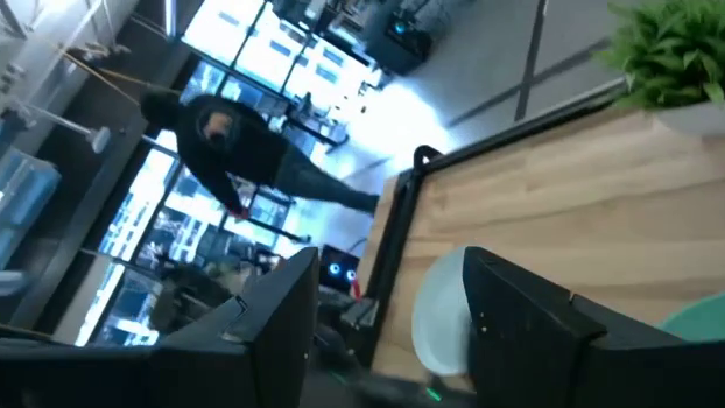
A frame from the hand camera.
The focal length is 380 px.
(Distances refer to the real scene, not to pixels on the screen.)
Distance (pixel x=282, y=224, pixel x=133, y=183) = 1.64 meters
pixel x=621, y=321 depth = 0.06 meters
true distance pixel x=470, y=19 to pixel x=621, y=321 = 3.42 meters
